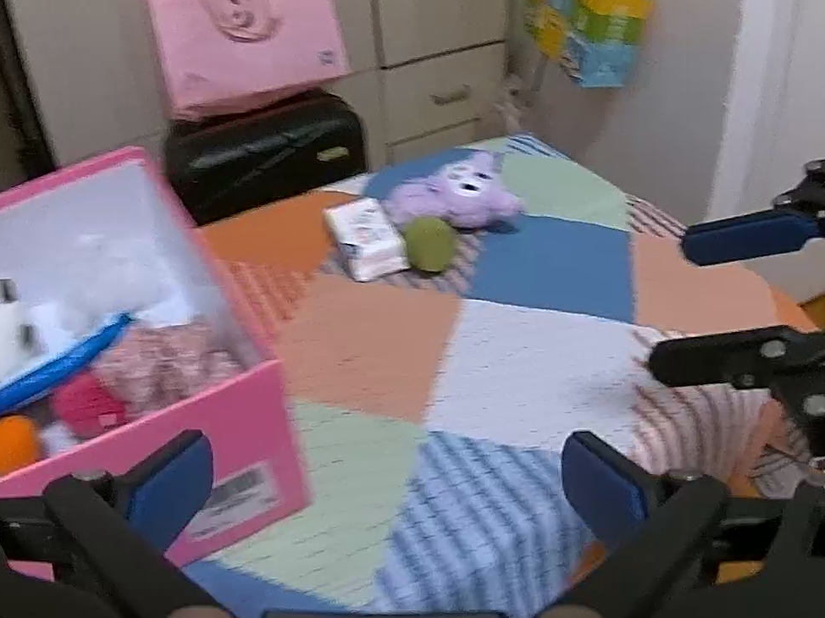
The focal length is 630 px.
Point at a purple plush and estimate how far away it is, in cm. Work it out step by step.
Position in the image: (466, 191)
Opposite edges: (397, 224), (500, 181)
Size in the image = √((500 - 397)² + (224 - 181)²) = 112 px
Actual size ≈ 9.4 cm
Depth = focal length × actual size / size in the image = 630 × 9.4 / 112 = 52.9 cm
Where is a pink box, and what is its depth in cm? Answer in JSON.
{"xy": [24, 234], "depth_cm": 43.2}
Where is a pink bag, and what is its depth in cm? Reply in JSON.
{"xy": [245, 31], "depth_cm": 100.1}
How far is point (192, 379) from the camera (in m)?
0.330
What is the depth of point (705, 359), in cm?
17.6
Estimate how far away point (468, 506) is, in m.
0.315
